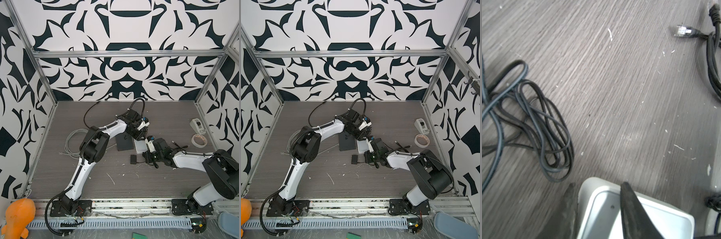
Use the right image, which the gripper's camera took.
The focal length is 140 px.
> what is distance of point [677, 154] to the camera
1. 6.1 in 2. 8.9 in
1
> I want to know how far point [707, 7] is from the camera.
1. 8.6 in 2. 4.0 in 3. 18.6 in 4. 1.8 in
1
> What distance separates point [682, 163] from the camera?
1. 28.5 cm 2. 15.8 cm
2
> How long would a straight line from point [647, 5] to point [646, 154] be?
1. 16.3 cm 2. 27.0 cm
1
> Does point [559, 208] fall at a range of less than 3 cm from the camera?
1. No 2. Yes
1
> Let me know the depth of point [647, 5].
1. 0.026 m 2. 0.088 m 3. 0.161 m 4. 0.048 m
3
